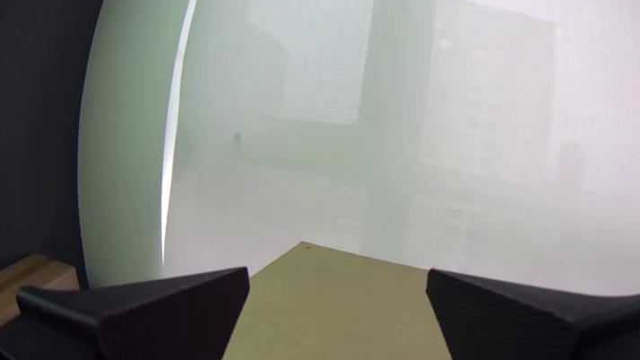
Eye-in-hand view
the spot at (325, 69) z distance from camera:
568mm
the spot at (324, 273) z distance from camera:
481mm
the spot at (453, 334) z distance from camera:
81mm
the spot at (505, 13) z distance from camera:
456mm
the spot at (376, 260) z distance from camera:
554mm
